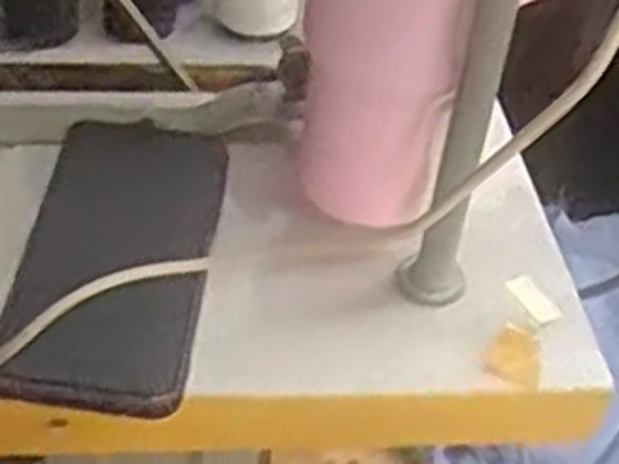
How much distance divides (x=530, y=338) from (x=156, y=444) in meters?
0.17

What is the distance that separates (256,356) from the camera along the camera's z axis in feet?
1.62

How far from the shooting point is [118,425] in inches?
18.33

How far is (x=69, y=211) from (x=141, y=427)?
0.11 metres

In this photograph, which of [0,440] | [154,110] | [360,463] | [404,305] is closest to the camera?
[0,440]

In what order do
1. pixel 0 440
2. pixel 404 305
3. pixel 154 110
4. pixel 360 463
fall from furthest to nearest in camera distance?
pixel 360 463 → pixel 154 110 → pixel 404 305 → pixel 0 440

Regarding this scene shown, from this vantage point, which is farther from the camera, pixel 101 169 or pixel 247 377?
pixel 101 169

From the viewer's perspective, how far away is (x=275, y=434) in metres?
0.48

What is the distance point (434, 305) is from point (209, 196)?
4.62 inches

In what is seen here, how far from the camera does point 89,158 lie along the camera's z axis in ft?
1.83

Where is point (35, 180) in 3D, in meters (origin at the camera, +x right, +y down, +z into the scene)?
(-0.128, -0.024, 0.540)

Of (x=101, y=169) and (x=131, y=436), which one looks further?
(x=101, y=169)

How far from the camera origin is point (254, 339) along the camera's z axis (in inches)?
19.69

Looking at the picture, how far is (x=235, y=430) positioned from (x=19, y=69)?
9.97 inches

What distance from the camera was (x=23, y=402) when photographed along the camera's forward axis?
17.96 inches

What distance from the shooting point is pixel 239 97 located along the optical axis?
23.46 inches

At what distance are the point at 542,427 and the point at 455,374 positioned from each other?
0.142 ft

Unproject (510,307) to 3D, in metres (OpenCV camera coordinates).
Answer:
(0.088, 0.033, 0.525)

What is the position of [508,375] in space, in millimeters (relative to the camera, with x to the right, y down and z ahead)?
(83, 60, 501)

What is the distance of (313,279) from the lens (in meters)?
0.53

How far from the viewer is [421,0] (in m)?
0.47

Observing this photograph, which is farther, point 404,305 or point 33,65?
point 33,65

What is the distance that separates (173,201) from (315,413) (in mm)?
124
